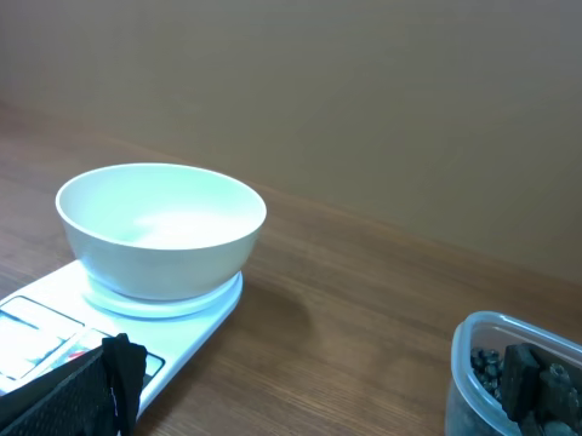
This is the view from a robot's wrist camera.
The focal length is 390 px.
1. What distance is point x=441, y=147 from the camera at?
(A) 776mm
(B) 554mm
B
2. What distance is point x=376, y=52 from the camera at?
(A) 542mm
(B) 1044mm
A
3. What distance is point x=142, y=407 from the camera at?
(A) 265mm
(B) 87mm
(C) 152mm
A
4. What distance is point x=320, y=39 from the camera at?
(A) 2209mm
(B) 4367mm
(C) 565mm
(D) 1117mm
C
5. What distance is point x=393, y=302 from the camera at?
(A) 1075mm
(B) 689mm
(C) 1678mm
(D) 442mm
D
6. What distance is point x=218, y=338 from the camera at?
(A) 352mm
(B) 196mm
A
